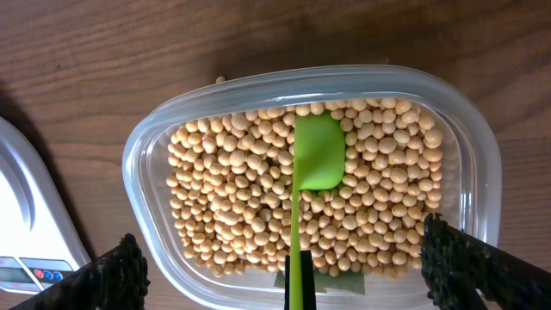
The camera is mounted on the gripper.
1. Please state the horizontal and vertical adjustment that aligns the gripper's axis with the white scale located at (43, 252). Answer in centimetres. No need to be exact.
Move the gripper 22 cm left and 13 cm down.
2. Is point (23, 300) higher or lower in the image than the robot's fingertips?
Point (23, 300) is lower in the image.
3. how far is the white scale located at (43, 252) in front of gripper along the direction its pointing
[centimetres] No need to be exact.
Something like 13 cm.
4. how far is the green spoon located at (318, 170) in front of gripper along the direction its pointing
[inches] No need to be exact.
Around 2 in forward.
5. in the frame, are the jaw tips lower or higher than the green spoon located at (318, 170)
The jaw tips are lower in the frame.
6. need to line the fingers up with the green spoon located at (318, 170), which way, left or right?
Right, judging by the image.
